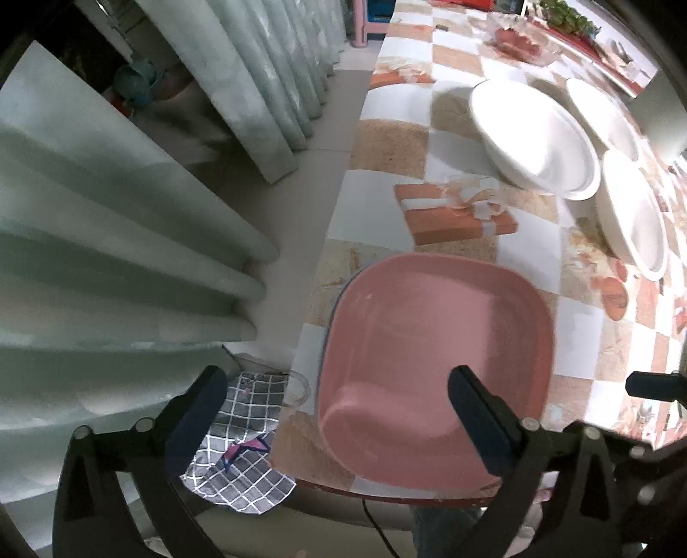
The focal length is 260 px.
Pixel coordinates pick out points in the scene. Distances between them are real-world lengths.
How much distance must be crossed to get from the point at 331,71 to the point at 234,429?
1.373 metres

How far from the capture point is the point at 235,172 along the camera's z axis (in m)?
0.902

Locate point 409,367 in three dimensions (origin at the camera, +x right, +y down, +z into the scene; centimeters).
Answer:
(4.7, 4.9, 16.4)

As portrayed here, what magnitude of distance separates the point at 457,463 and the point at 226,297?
710 millimetres

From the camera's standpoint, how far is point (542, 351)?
0.128m

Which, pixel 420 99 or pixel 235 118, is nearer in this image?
pixel 420 99

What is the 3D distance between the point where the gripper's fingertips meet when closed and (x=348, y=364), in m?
0.036

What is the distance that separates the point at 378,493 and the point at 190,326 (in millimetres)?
500

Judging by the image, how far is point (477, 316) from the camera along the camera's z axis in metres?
0.161

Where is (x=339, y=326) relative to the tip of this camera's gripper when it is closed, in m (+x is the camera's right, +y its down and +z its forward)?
(0.001, -0.015, 0.025)

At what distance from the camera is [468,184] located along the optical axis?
184 mm

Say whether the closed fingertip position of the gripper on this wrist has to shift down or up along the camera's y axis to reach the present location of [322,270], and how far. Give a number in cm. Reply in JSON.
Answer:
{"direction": "up", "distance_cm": 5.1}

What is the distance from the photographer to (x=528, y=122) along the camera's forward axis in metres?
0.174

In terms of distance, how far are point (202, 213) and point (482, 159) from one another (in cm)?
47.4

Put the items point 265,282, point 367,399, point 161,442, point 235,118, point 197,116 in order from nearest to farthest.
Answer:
1. point 161,442
2. point 367,399
3. point 235,118
4. point 265,282
5. point 197,116

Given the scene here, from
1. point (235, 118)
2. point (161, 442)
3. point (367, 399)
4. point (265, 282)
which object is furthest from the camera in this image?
point (265, 282)

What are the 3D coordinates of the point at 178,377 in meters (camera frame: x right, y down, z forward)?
(-0.348, 0.185, 0.483)

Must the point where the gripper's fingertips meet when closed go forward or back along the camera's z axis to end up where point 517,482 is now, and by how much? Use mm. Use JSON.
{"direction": "back", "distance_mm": 89}

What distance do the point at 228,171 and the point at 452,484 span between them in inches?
43.88

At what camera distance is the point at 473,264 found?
14.6cm

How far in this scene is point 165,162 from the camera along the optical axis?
305mm

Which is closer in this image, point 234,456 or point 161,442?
point 161,442

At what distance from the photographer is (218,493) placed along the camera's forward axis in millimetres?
454

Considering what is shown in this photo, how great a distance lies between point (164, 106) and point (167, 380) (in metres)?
1.731

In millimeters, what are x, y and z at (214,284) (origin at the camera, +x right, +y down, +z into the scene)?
(-281, -18, 555)

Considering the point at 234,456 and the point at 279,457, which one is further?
the point at 234,456

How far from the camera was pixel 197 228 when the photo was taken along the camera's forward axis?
18.90 inches
